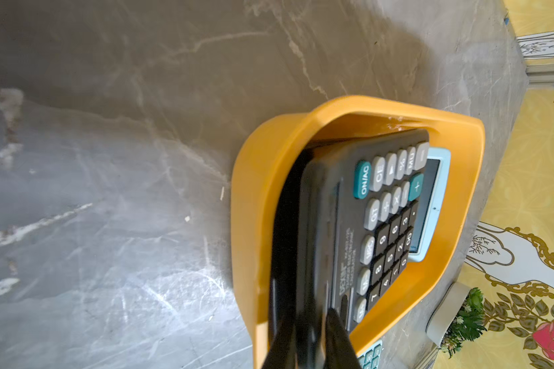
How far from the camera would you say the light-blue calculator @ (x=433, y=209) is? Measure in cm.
23.0 centimetres
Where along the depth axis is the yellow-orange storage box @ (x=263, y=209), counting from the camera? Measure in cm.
8.0 centimetres
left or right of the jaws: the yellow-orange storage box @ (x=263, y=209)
left
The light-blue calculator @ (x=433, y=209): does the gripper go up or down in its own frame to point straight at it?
down
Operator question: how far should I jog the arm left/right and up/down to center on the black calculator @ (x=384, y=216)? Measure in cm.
right 4.5 centimetres and up 1.8 centimetres
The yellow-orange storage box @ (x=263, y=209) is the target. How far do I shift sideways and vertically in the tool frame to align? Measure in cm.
left 1.6 centimetres and up 4.8 centimetres
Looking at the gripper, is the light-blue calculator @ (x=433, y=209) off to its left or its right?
right
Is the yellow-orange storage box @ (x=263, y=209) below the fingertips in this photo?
no
